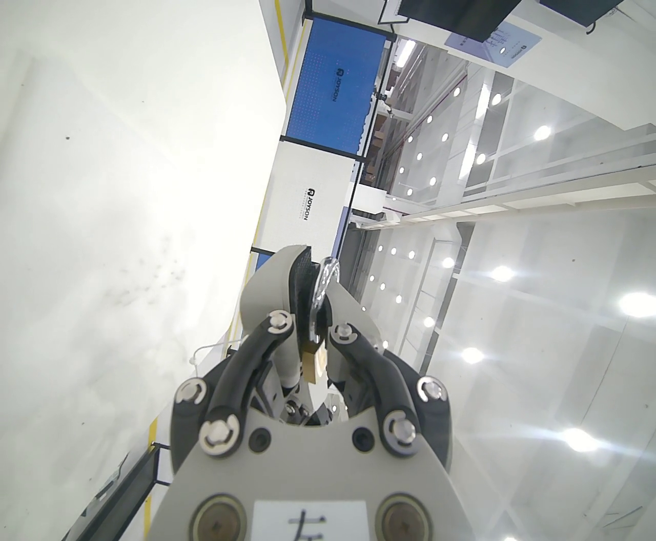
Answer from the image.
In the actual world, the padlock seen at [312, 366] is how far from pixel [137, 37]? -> 0.23 metres
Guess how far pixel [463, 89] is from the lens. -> 4.68 metres
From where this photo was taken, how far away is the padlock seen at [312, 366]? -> 0.12 metres
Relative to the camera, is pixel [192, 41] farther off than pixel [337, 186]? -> nope
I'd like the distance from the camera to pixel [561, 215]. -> 3.45 metres
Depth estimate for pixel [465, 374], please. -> 4.31 metres
